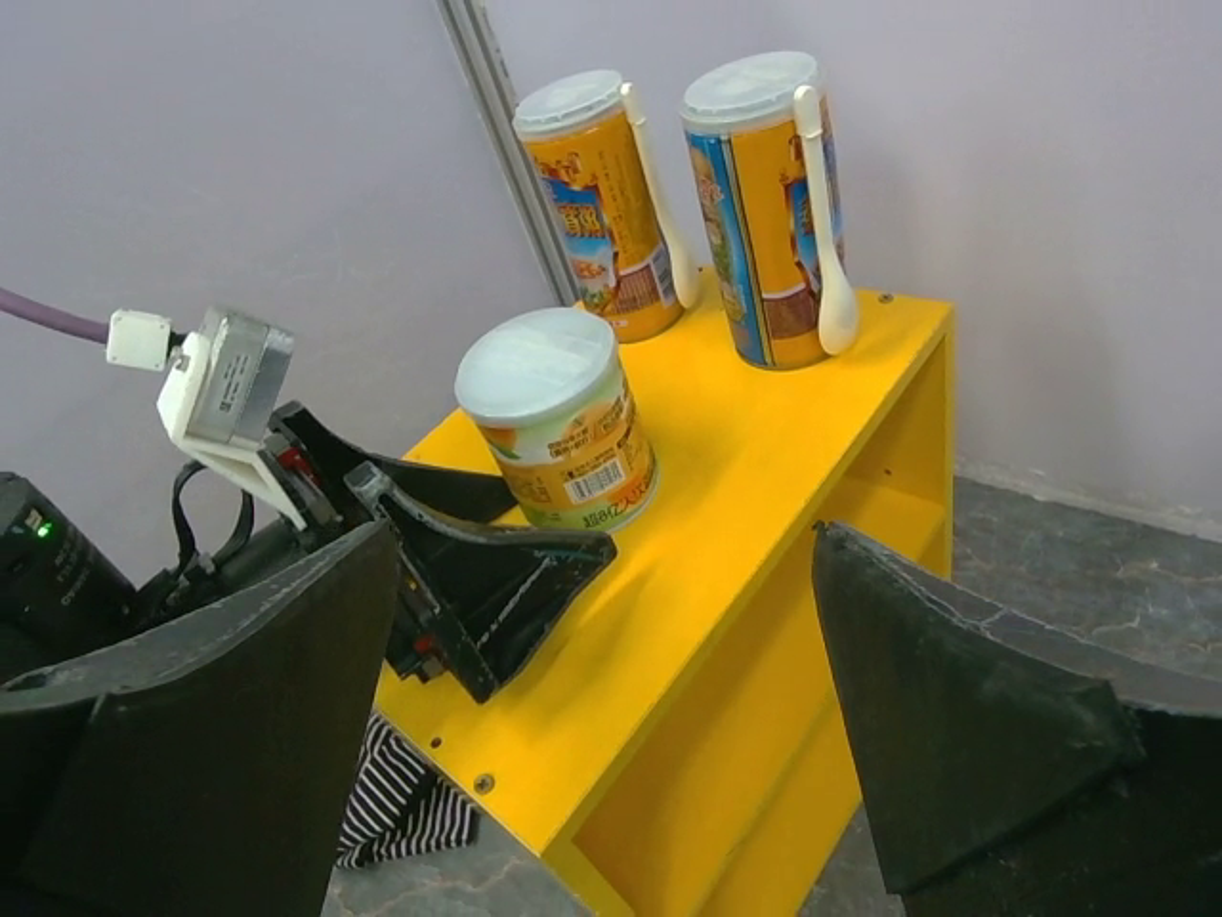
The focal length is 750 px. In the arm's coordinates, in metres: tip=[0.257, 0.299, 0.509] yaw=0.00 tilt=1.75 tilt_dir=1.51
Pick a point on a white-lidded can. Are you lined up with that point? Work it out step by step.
White-lidded can: at (541, 383)
Going straight down, the gripper lands at: (739, 850)
Gap right in the image: about -0.045 m
Gap up in the image: about 0.160 m
Image right, in the arm's axes = (cos(yaw), sin(yaw)) = (cos(0.00), sin(0.00)) = (1.000, 0.000)
Image up, in the arm's axes = (-sin(yaw), cos(yaw)) = (0.000, 1.000)
Move = gap right * image right + gap up * image up = -0.045 * (1.000, 0.000) + 0.160 * (0.000, 1.000) = (-0.045, 0.160) m
Goal = tip + move = (0.257, 0.299) + (-0.045, 0.160) = (0.212, 0.459) m
Length of the move = sqrt((-0.045)^2 + 0.160^2) = 0.166 m
Lined up (within 0.02 m)? 0.166 >= 0.02, so no
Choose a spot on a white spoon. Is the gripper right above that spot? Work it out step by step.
White spoon: at (837, 304)
Going straight down, the gripper lands at: (739, 850)
Gap right in the image: about 0.090 m
Gap up in the image: about 0.226 m
Image right, in the arm's axes = (cos(yaw), sin(yaw)) = (cos(0.00), sin(0.00)) = (1.000, 0.000)
Image up, in the arm's axes = (-sin(yaw), cos(yaw)) = (0.000, 1.000)
Move = gap right * image right + gap up * image up = 0.090 * (1.000, 0.000) + 0.226 * (0.000, 1.000) = (0.090, 0.226) m
Goal = tip + move = (0.257, 0.299) + (0.090, 0.226) = (0.347, 0.525) m
Length of the move = sqrt(0.090^2 + 0.226^2) = 0.243 m
Lined up (within 0.02 m)? 0.243 >= 0.02, so no
